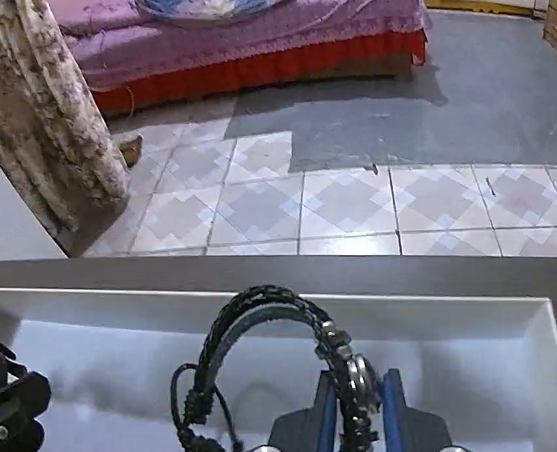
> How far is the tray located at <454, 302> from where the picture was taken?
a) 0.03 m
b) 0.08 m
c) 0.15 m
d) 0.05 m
c)
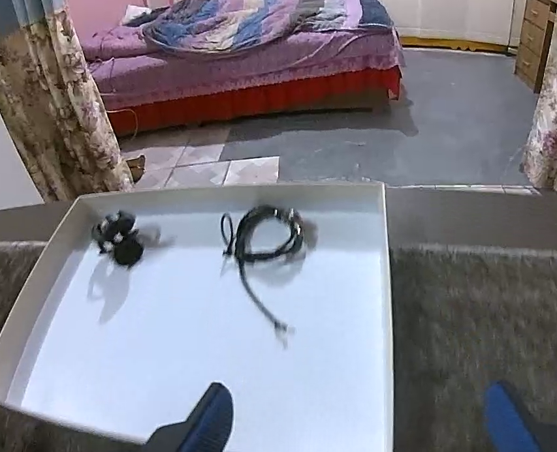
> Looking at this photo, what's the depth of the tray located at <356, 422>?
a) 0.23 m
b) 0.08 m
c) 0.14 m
a)
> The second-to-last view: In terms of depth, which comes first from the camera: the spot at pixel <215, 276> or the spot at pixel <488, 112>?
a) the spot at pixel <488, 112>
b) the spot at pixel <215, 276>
b)
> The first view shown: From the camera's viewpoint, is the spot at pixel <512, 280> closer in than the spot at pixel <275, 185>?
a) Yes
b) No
a)
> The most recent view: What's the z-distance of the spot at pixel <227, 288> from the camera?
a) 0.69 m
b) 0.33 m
b)
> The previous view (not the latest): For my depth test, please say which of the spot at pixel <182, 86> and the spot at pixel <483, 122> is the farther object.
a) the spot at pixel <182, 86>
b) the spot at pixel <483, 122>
a)
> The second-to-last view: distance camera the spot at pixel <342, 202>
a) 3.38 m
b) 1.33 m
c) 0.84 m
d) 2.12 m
b)
